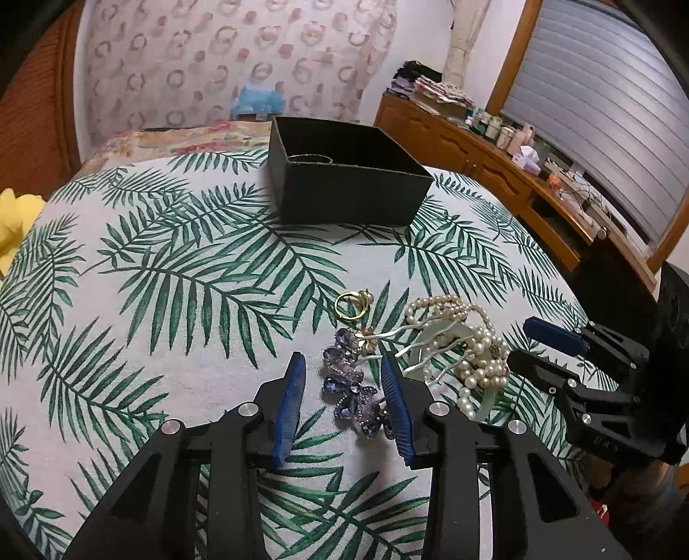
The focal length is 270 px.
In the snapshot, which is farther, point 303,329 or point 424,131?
point 424,131

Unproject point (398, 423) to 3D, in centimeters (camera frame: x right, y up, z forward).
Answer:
(1.8, -4.4, 8.0)

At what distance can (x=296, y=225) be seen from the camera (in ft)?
0.688

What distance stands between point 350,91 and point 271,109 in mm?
626

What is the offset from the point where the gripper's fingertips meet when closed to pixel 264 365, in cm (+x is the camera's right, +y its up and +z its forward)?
(-4.3, -0.4, 0.4)

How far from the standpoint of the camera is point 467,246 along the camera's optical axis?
0.260m

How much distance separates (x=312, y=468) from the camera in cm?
10.7

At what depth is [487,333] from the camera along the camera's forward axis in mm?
160

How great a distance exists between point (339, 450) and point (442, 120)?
1.750 m

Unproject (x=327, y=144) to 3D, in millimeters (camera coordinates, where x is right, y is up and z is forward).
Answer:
(-19, 171, 270)

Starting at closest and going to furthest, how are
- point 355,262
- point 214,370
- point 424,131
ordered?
point 214,370 < point 355,262 < point 424,131

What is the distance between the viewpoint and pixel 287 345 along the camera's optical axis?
0.476 feet

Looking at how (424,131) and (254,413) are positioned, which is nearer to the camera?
(254,413)

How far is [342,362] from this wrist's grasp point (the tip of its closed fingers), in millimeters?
8

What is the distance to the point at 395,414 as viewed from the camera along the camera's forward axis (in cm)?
8.5

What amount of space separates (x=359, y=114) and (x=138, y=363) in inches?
90.43

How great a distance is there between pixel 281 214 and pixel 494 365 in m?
0.189

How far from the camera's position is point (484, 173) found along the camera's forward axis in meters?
1.147

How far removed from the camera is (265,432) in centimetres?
7.2

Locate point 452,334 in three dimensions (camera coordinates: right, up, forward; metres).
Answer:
(0.073, -0.028, 0.168)

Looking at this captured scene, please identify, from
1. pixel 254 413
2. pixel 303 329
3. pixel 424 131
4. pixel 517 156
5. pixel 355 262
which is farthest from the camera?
pixel 424 131

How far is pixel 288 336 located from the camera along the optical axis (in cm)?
14.9

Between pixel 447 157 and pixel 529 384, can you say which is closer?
pixel 529 384

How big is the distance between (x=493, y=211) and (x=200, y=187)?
39.6 centimetres

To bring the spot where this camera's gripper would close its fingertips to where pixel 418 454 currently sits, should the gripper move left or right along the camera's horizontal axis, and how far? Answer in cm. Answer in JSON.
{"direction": "right", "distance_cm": 2.1}

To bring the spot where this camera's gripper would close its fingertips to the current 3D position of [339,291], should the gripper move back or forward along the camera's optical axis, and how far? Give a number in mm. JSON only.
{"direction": "forward", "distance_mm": 48}

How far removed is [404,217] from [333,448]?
0.657 ft
